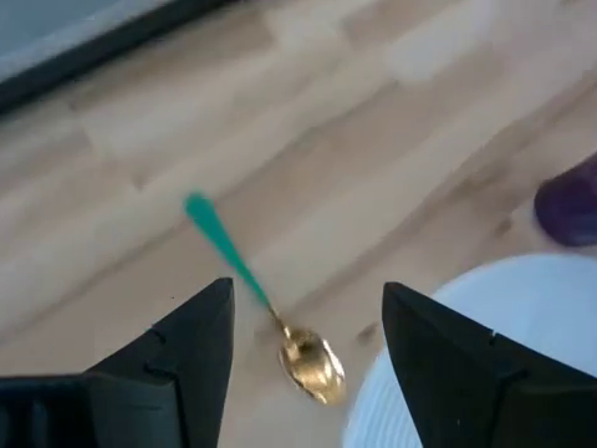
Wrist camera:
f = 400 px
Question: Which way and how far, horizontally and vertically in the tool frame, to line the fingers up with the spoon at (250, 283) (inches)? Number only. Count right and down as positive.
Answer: (-1.2, 3.1)

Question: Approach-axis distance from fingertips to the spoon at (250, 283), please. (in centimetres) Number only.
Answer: 16.0

